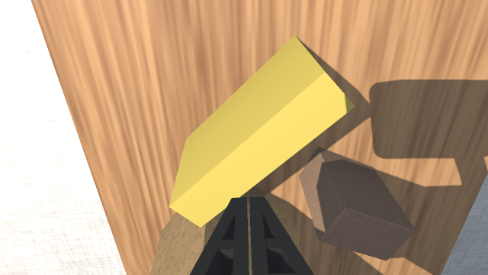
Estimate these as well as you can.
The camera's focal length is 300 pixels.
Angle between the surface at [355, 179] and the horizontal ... 90 degrees
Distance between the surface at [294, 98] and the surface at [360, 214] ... 3.1 inches
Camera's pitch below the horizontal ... 60 degrees
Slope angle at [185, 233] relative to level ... 90 degrees
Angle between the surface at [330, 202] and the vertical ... 0 degrees
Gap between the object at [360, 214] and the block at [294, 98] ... 1.8 inches
